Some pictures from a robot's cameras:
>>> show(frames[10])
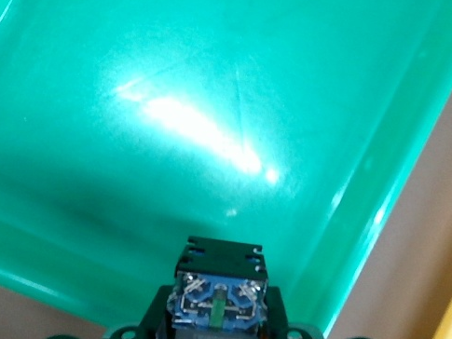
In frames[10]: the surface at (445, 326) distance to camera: 21.6 cm
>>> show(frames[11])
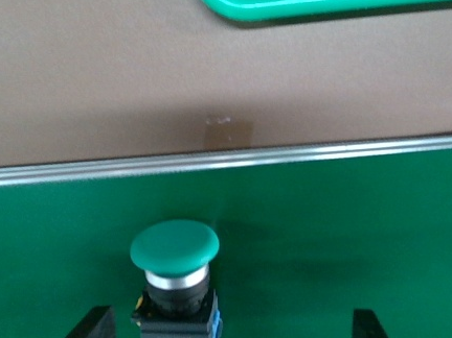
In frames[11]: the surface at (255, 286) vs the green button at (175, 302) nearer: the green button at (175, 302)
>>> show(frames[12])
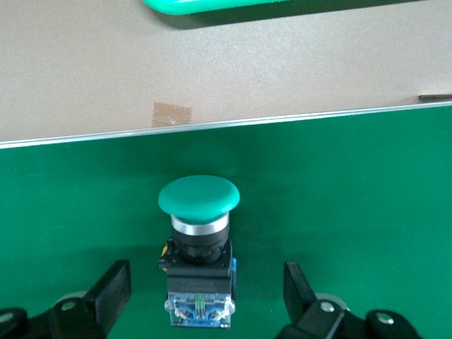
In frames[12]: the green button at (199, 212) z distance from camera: 12.6 cm
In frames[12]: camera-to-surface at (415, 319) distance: 17.0 cm
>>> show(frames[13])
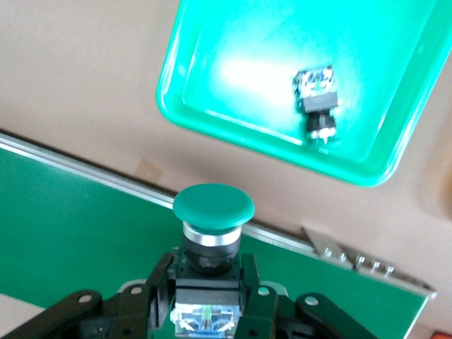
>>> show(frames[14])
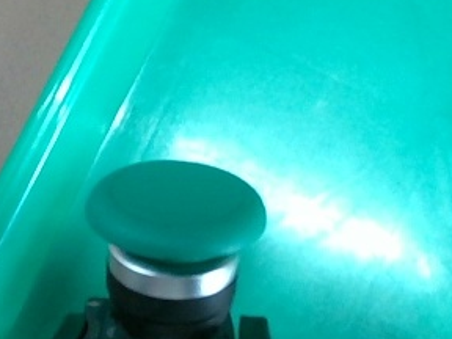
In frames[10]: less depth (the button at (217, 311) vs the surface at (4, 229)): the button at (217, 311)
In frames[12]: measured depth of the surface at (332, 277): 16.3 cm
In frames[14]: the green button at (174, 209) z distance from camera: 14.1 cm
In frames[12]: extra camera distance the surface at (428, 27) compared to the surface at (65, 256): 2.9 cm
